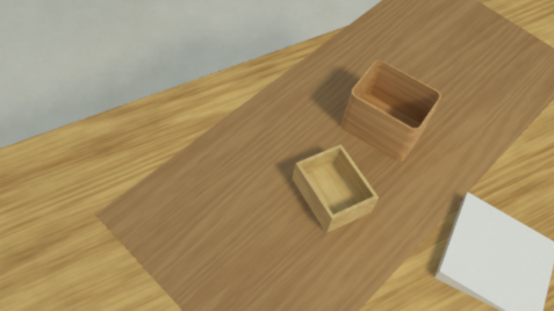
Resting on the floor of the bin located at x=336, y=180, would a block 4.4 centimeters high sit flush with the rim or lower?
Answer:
Nope
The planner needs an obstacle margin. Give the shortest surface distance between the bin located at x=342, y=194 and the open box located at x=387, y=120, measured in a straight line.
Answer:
Approximately 4.1 centimeters
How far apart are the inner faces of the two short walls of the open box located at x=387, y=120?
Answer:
Approximately 7.7 centimeters
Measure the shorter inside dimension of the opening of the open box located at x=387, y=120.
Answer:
Approximately 6.0 centimeters
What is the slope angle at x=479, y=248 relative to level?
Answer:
Approximately 9 deg
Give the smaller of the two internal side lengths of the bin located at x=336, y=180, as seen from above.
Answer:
Approximately 4.8 centimeters
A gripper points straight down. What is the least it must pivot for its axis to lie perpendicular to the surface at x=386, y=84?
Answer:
Approximately 90 deg
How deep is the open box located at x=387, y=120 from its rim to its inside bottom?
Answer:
Approximately 5.8 centimeters
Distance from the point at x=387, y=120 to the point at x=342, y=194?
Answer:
Approximately 9.0 centimeters
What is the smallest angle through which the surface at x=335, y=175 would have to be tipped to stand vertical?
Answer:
Approximately 89 deg
